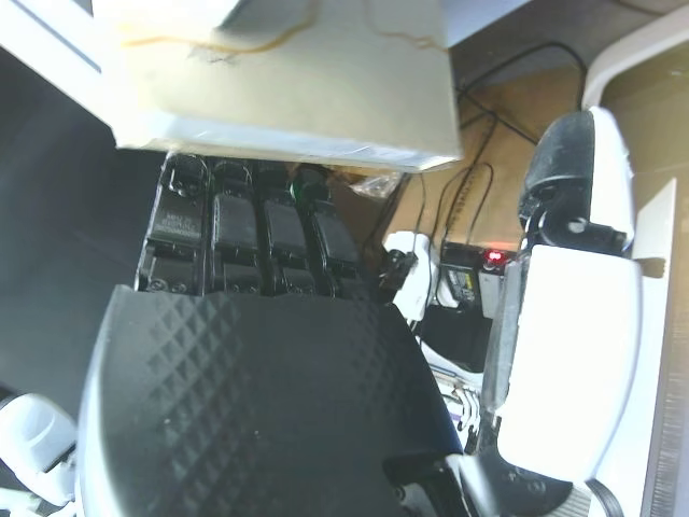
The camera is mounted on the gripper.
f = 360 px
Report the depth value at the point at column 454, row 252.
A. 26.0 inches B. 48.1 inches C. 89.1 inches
A.

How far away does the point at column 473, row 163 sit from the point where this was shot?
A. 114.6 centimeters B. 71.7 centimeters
B.

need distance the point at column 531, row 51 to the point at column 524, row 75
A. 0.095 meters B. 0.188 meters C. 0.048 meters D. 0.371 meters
C.

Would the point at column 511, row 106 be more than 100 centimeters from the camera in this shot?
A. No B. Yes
A.

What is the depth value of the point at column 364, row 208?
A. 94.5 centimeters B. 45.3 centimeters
A.

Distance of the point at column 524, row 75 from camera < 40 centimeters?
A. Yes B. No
B.

